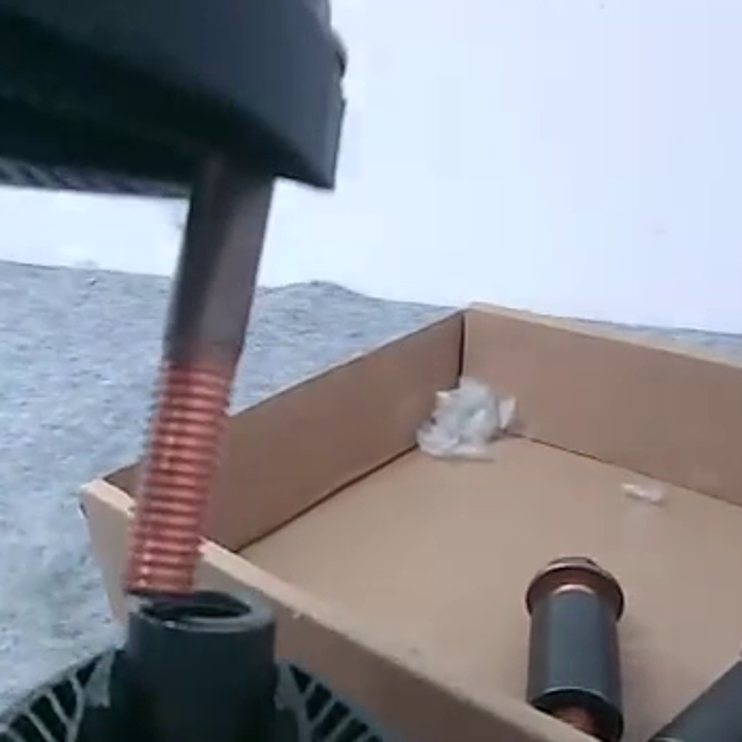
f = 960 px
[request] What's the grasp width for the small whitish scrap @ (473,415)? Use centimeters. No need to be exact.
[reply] 2 cm
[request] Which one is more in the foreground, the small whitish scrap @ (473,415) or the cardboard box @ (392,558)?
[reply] the cardboard box
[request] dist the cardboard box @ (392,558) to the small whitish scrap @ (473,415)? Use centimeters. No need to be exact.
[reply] 7 cm
